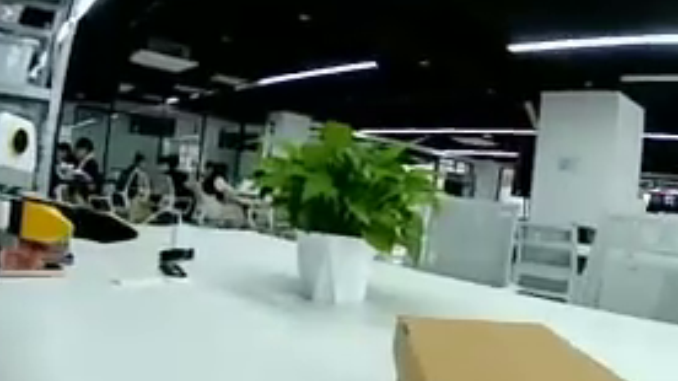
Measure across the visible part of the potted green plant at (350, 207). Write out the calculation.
Physical span ≈ 25.7 cm
Opposite edges: (298, 234), (423, 172)
Apparent span = √((423 − 298)² + (234 − 172)²) = 140 px
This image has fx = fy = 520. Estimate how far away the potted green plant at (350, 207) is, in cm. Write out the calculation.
Depth = focal length × physical span ÷ apparent span = 520 × 25.7 ÷ 140 = 95.5 cm
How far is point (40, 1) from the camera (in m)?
2.021
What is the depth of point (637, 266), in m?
1.188
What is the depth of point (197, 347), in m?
0.575
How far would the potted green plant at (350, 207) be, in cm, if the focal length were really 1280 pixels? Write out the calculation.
Depth = focal length × physical span ÷ apparent span = 1280 × 25.7 ÷ 140 = 235.0 cm
